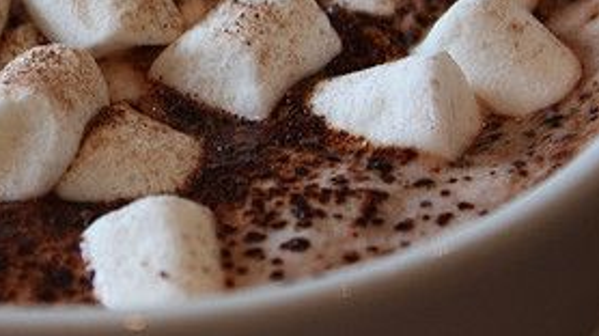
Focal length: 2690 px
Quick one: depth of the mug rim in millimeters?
178
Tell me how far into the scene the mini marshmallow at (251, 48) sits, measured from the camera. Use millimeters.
217
